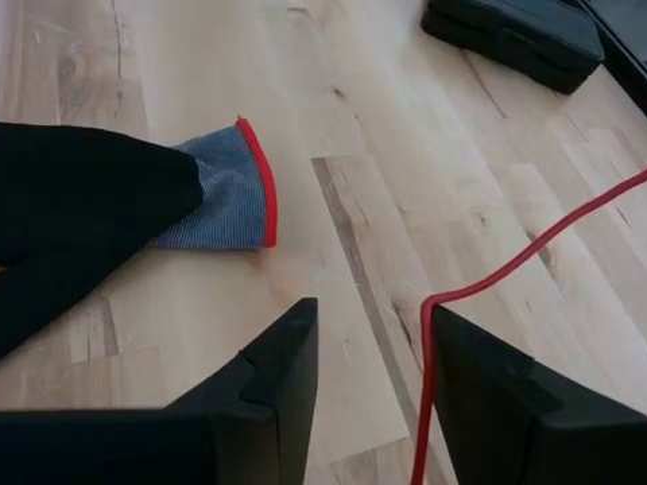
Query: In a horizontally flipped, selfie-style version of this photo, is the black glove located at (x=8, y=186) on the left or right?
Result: right
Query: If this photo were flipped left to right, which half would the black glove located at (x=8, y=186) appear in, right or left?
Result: right
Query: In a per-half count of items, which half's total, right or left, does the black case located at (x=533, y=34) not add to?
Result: left
